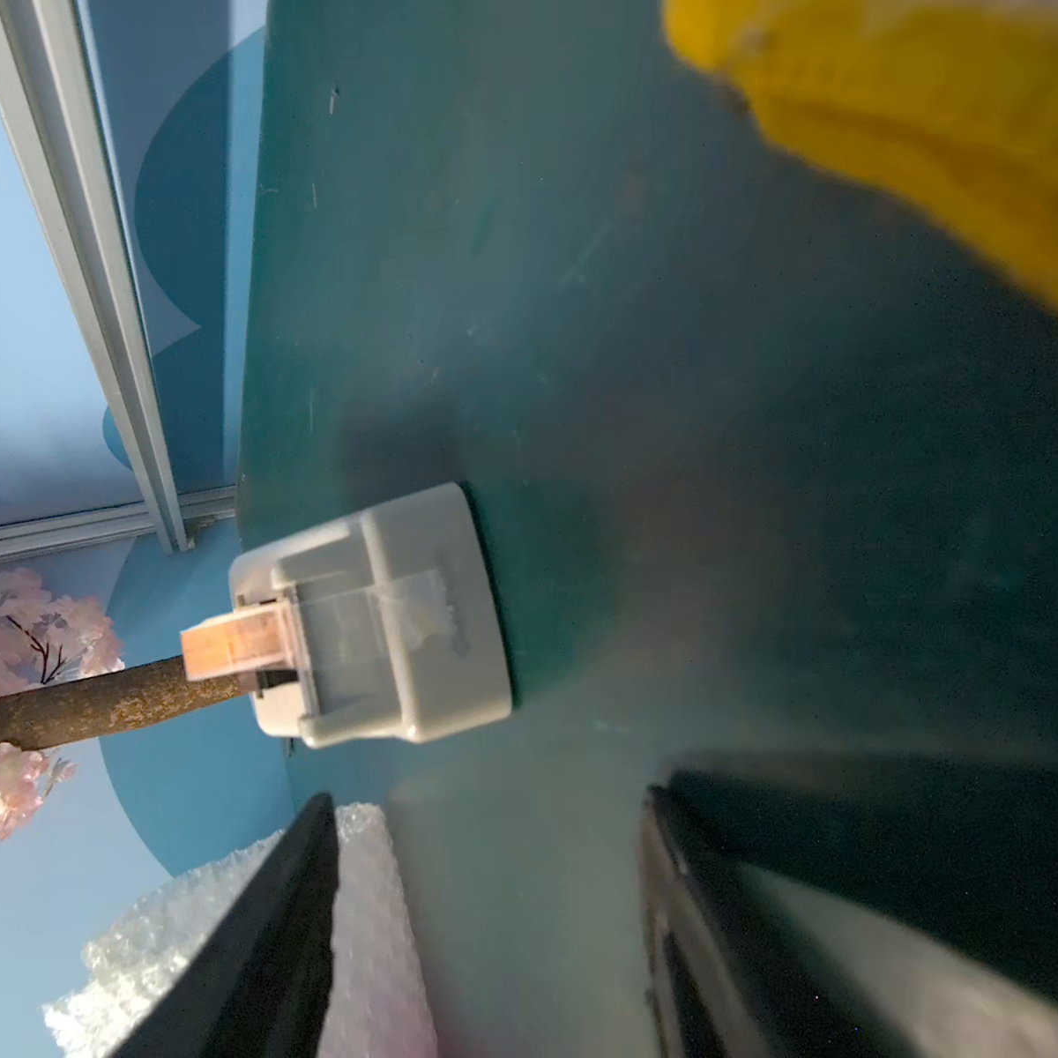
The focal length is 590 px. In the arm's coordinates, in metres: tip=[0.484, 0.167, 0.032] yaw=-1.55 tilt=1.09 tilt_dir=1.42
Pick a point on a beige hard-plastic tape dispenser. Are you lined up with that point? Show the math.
Beige hard-plastic tape dispenser: pixel (388, 622)
Going straight down, the gripper lands at: (606, 801)
Error right in the image ≈ -0.038 m
Error up in the image ≈ 0.020 m
Image right, in the arm's axes = (cos(yaw), sin(yaw)) = (cos(-1.55), sin(-1.55)) = (0.021, -1.000)
Image up, in the arm's axes = (-sin(yaw), cos(yaw)) = (1.000, 0.021)
Move = error right × image right + error up × image up = -0.038 × (0.021, -1.000) + 0.020 × (1.000, 0.021) = (0.019, 0.038) m
Target = tip + move = (0.484, 0.167) + (0.019, 0.038) = (0.503, 0.205) m
Distance to move = √(0.019² + 0.038²) = 0.042 m
Lined up (within 0.02 m)? 0.042 ≥ 0.02, so no
